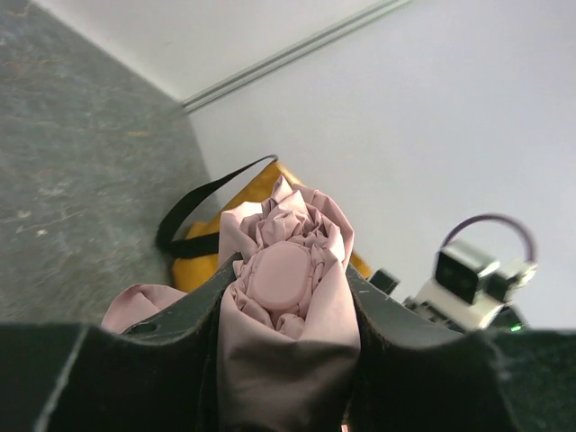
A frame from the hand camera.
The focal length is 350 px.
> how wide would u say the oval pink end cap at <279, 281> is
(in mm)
Roughly 16 millimeters.
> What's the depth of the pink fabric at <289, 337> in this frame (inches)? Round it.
Roughly 4 inches.
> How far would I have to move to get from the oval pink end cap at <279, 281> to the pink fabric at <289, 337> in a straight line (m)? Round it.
Roughly 0.02 meters.
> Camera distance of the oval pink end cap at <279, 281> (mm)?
Roughly 105 millimeters.
